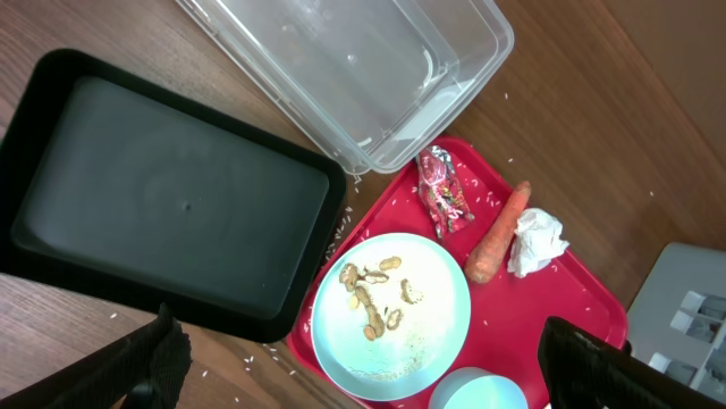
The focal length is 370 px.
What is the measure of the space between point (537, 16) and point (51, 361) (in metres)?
0.641

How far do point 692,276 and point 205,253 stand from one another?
607 millimetres

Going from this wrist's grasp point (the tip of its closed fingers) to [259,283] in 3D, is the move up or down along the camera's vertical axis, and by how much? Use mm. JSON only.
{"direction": "down", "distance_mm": 46}

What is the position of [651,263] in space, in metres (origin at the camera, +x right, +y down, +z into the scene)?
(0.420, 0.084, 0.531)

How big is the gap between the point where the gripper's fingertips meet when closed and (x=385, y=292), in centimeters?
32.0

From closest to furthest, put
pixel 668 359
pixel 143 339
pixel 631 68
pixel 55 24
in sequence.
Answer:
1. pixel 143 339
2. pixel 55 24
3. pixel 668 359
4. pixel 631 68

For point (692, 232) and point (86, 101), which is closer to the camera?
point (86, 101)

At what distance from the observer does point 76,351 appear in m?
0.335

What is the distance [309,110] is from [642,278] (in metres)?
0.524

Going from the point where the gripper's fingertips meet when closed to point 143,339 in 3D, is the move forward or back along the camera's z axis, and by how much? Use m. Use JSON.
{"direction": "back", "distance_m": 0.017}

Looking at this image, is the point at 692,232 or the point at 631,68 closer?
the point at 631,68

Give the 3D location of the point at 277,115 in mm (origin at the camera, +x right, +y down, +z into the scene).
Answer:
(-88, -91, 374)

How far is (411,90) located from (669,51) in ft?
1.342

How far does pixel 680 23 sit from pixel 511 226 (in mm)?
417

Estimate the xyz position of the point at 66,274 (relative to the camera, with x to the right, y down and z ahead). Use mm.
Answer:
(-264, 61, 323)

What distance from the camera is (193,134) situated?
0.352 metres

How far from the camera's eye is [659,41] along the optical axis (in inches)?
20.25

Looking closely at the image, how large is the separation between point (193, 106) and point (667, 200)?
64.2 centimetres

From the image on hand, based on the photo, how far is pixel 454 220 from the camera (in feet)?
1.411

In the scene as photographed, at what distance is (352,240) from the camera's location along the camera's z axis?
39.3cm

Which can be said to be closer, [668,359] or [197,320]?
[197,320]

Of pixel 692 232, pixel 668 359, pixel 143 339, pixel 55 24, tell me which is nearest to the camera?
pixel 143 339

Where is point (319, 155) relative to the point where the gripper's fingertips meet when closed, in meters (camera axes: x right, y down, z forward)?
(-0.043, -0.084, 0.273)

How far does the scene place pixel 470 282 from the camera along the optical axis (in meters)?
0.443

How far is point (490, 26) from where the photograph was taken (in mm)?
330

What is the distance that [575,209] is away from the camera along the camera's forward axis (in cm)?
48.7

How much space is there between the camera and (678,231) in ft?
1.784
